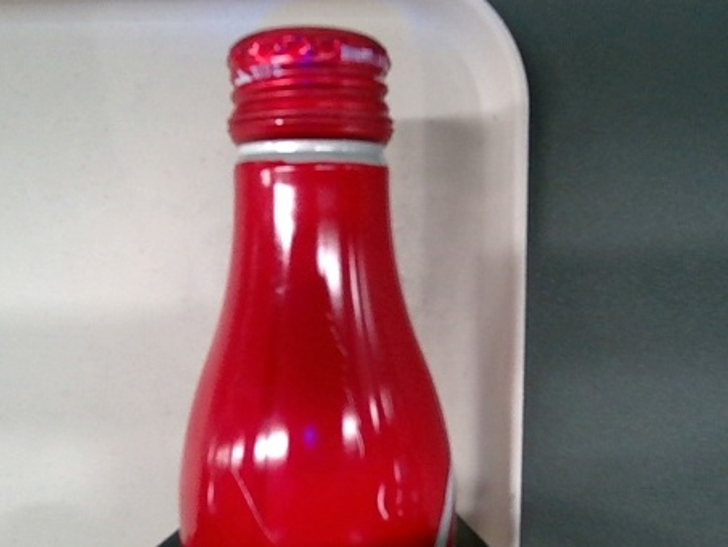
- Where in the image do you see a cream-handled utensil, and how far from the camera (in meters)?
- The camera can't see the cream-handled utensil from here.
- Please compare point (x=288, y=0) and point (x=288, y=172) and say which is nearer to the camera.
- point (x=288, y=172)
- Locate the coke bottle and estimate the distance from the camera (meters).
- (x=319, y=404), 0.103 m
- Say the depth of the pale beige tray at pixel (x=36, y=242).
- 0.166 m
